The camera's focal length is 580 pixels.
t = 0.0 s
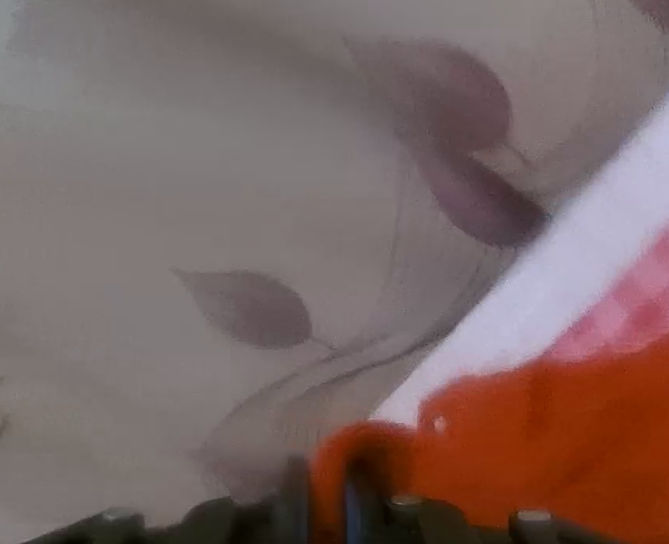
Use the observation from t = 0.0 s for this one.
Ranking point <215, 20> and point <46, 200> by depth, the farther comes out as point <46, 200>.
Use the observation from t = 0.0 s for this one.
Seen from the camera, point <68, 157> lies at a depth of 0.29 meters.
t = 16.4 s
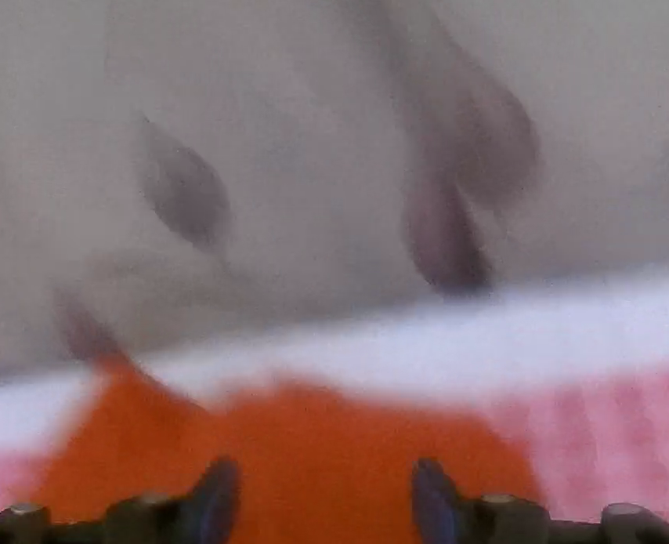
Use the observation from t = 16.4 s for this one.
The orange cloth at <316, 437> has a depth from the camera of 0.24 meters.
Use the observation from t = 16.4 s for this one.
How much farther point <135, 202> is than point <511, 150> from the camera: 0.09 meters.
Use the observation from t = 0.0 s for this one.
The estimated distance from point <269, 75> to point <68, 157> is 0.12 meters.
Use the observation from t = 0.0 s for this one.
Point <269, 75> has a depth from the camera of 0.27 meters.
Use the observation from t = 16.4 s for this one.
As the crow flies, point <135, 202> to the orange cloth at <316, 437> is 0.17 meters.
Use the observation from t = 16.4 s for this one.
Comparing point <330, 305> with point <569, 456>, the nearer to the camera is point <569, 456>.
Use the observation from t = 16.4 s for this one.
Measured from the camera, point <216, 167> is 0.30 meters away.
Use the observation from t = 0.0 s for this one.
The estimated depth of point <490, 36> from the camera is 0.22 meters.
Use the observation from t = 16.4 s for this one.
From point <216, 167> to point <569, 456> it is 0.22 meters.
